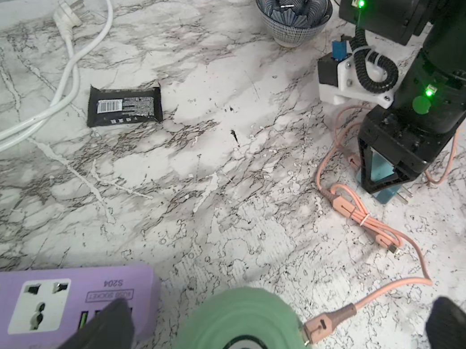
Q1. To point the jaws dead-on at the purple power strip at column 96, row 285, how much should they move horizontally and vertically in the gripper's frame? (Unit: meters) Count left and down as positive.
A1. (+0.136, +0.107)

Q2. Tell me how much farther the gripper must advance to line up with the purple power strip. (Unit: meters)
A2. 0.096

